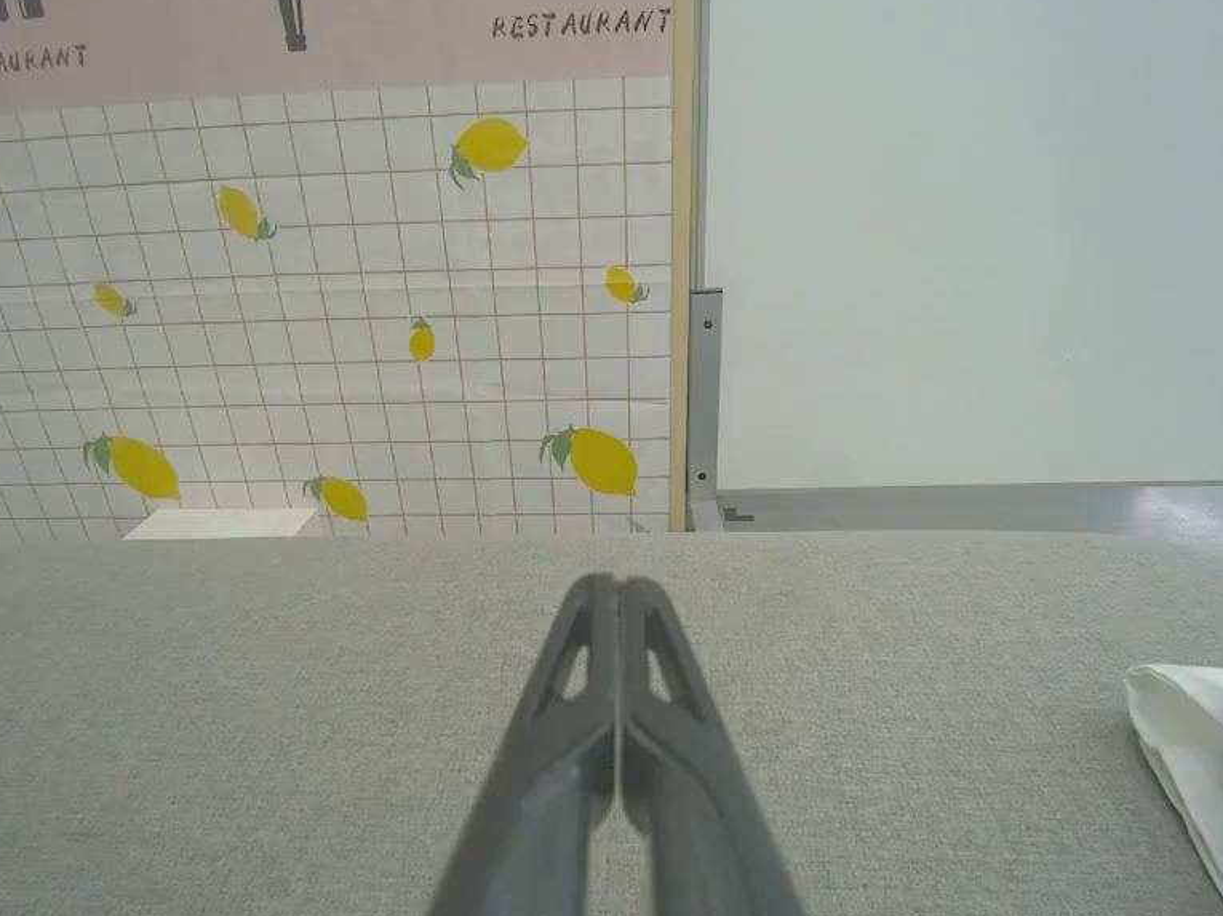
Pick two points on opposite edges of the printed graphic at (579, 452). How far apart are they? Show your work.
True span ≈ 11.4 cm
Endpoints: (546, 438), (637, 477)
Span in pixels = sqrt((637 - 546)^2 + (477 - 438)^2) = 99 px
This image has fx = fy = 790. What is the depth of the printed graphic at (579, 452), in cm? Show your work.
Depth = focal length * true span / span in pixels = 790 * 11.4 / 99 = 91.0 cm
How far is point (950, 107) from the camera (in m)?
0.870
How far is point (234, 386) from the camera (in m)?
0.896
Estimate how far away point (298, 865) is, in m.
0.248
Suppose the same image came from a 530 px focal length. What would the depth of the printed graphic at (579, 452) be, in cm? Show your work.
Depth = focal length * true span / span in pixels = 530 * 11.4 / 99 = 61.0 cm
